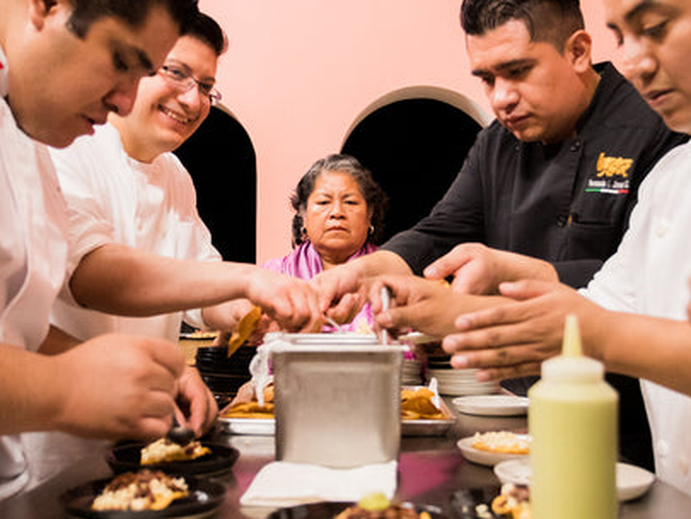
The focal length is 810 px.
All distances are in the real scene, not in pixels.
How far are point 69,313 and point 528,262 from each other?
4.46 ft

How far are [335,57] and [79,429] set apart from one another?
3.81m

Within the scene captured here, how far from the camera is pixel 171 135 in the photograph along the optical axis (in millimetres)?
2920

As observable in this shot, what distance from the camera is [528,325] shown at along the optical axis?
1.31 meters

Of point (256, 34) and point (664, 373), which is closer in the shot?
point (664, 373)

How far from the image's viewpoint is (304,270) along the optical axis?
418 centimetres

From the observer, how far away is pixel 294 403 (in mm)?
1298

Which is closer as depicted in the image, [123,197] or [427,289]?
[427,289]

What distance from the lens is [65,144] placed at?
1616 mm

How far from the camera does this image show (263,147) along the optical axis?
470 cm

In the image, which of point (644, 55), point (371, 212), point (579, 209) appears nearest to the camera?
point (644, 55)

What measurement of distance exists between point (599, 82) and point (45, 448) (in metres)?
2.09

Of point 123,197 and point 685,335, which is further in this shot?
point 123,197

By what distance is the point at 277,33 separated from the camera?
4.67 m

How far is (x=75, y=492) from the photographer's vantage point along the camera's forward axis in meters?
1.13

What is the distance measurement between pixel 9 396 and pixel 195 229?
2197 millimetres

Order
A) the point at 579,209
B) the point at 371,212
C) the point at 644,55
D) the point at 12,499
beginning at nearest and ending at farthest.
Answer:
the point at 12,499
the point at 644,55
the point at 579,209
the point at 371,212

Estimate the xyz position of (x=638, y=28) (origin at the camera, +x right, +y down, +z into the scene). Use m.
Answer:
(0.53, -0.42, 1.46)

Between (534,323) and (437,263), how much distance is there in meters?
0.50

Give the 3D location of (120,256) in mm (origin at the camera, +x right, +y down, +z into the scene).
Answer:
(-545, -6, 1941)

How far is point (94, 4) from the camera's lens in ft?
4.65

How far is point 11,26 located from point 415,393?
1135mm

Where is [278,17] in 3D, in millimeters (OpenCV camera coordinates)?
(-390, -1415, 4667)
